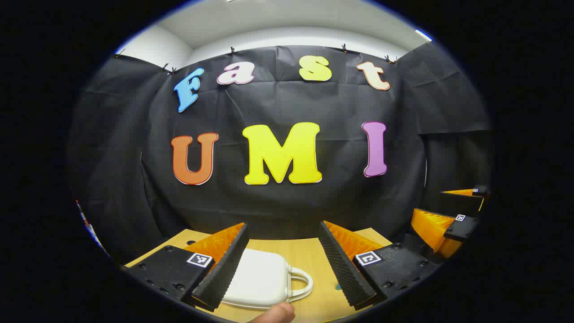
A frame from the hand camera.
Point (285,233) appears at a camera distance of 24 inches.
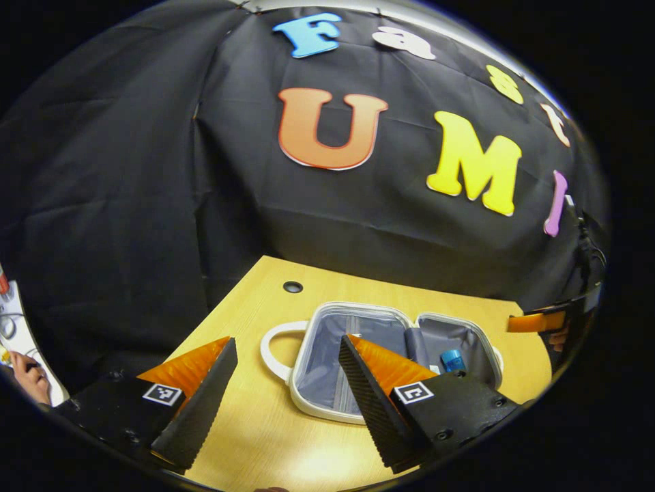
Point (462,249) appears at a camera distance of 23 inches.
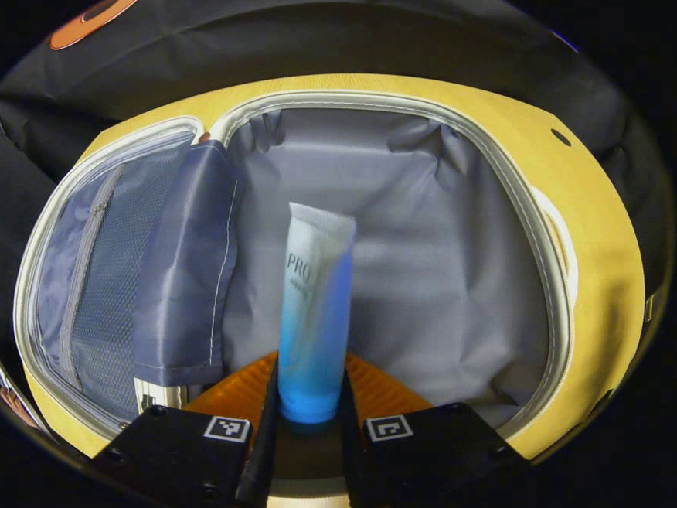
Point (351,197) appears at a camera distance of 7 inches.
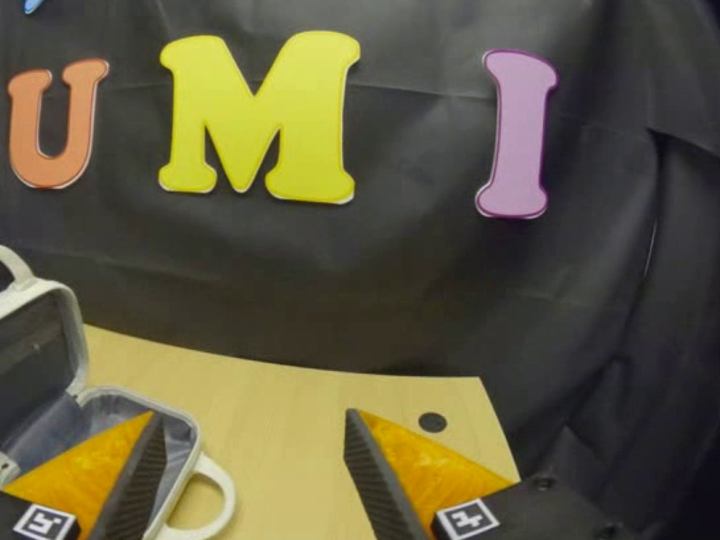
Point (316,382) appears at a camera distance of 31 inches.
